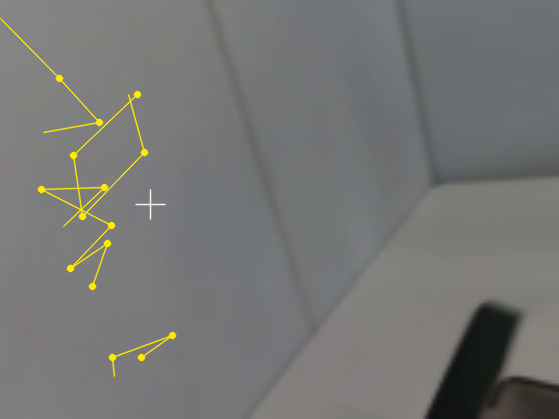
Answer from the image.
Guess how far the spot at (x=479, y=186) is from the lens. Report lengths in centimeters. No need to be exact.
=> 75 cm
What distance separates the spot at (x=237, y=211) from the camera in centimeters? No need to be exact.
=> 43 cm
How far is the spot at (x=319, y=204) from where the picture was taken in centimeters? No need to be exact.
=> 53 cm
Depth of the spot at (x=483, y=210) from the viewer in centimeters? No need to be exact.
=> 68 cm
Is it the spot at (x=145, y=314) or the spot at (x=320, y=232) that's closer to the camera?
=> The spot at (x=145, y=314)
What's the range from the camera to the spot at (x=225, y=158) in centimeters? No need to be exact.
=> 42 cm
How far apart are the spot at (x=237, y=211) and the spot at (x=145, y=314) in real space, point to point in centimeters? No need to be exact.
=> 12 cm
